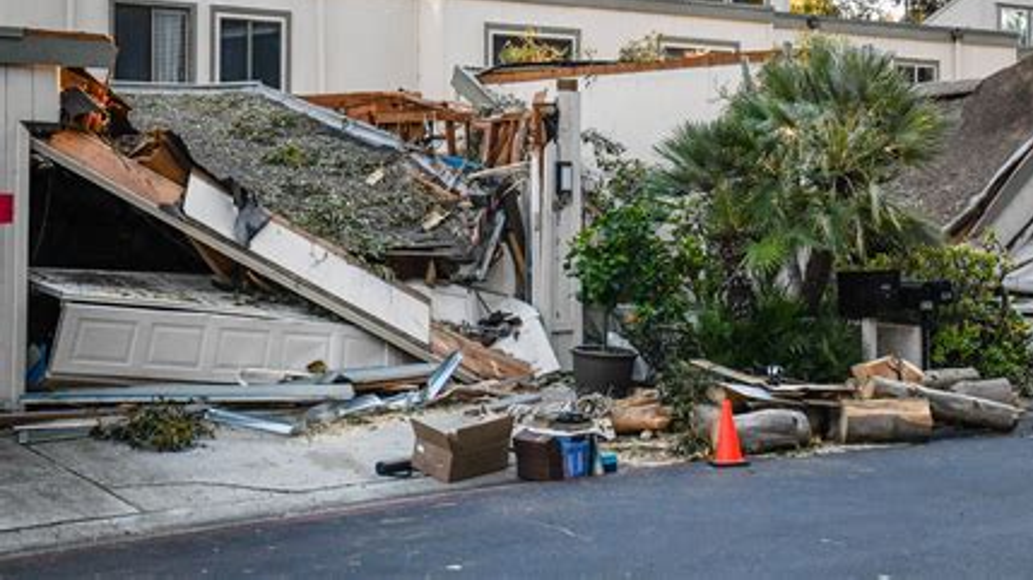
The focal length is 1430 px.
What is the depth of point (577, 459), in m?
10.180
